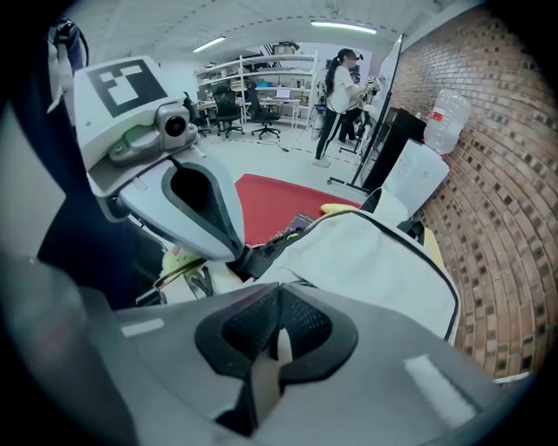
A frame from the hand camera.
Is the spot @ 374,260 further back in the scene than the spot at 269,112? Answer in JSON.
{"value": false}
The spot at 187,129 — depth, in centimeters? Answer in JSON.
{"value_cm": 8.6}
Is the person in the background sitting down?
No, the person is standing.
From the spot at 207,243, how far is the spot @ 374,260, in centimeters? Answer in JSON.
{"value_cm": 19.6}
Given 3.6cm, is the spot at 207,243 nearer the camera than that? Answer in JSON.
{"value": false}
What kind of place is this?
A workshop or lab-like room
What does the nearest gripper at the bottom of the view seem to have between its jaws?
A light-coloured strap or tab-like piece
